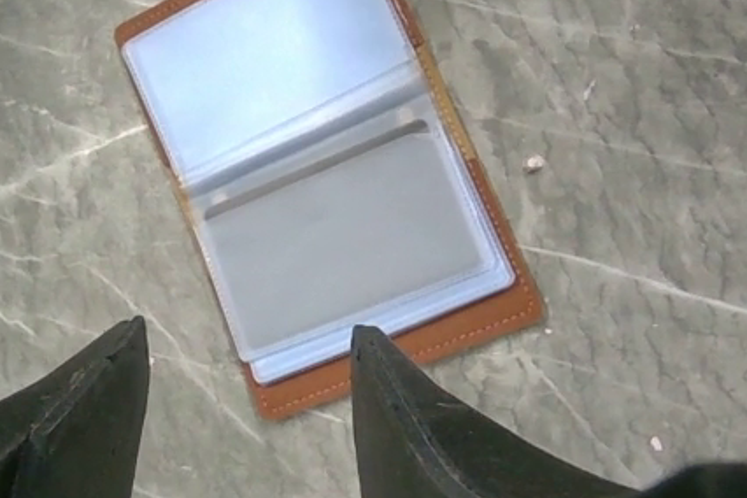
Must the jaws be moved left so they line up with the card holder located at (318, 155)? No
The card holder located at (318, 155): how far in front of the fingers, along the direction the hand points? Around 11.5 cm
